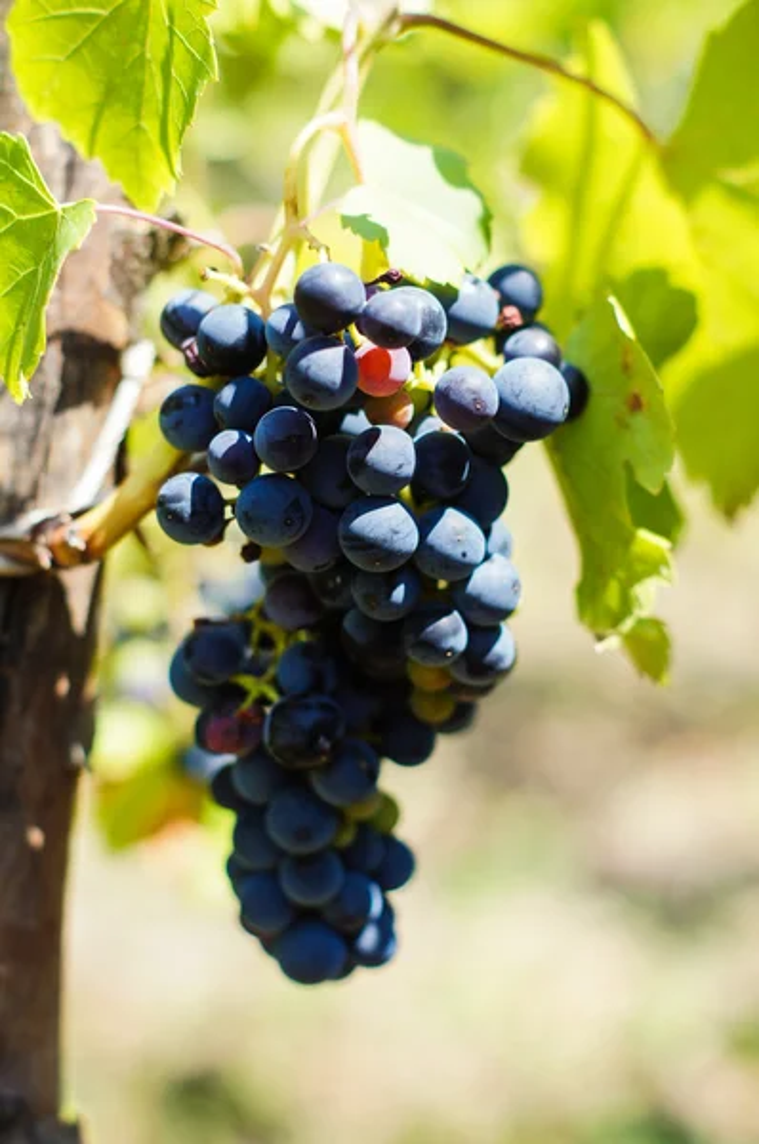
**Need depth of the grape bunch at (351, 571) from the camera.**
15.9 in.

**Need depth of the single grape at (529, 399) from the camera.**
15.5 in.

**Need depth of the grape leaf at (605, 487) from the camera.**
16.7 in.

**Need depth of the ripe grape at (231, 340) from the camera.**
15.3 in.

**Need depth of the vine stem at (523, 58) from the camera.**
18.3 in.

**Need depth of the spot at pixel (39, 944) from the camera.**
18.2 in.

